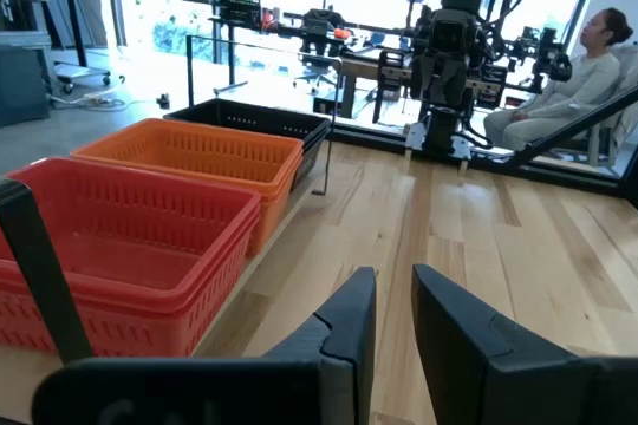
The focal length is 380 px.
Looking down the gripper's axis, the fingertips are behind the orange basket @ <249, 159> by 27cm.
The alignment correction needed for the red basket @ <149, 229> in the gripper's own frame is 17cm left and 5cm down.
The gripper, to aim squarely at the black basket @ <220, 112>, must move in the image up.
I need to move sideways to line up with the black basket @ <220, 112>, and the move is 18cm left.
